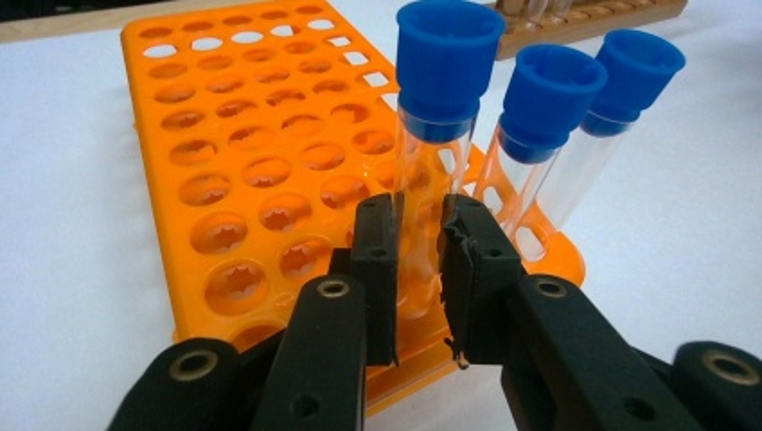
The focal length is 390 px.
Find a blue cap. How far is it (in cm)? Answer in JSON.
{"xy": [451, 29], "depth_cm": 6.1}
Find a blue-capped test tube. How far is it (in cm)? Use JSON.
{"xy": [559, 76], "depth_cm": 6.3}
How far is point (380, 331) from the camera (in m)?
0.082
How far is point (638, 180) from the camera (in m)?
0.228
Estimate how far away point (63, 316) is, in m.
0.158
